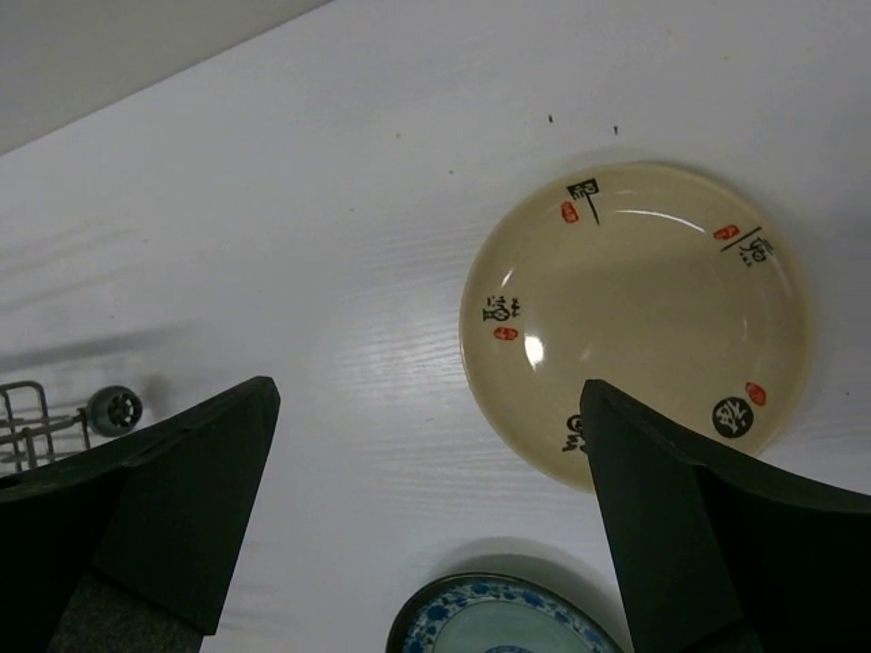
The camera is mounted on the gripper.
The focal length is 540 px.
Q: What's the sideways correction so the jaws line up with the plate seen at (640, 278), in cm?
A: That's 9.4 cm right.
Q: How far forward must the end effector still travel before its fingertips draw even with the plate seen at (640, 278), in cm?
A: 9.3 cm or so.
